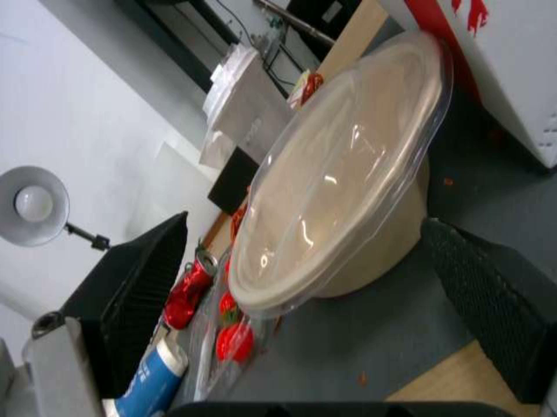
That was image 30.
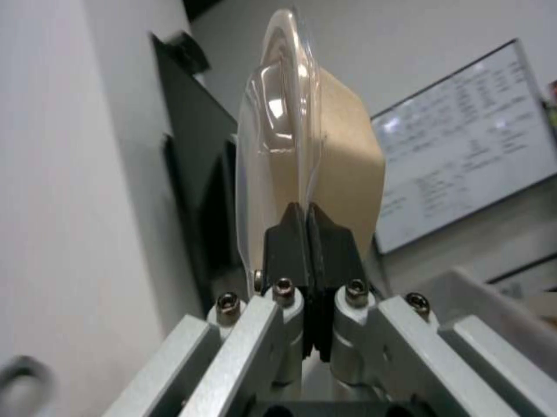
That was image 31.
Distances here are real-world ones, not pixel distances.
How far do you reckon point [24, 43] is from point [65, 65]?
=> 16.9 cm
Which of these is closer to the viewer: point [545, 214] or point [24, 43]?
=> point [24, 43]
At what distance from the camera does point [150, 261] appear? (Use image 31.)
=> 86.9 cm
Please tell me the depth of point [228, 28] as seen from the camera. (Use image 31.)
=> 280.7 cm
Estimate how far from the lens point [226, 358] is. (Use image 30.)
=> 29.6 cm
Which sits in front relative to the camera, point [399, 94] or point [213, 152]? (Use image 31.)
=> point [213, 152]
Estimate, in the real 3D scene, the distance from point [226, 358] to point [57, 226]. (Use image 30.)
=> 52.6 cm
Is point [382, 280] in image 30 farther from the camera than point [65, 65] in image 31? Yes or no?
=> no
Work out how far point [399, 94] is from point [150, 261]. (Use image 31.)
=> 228.9 cm
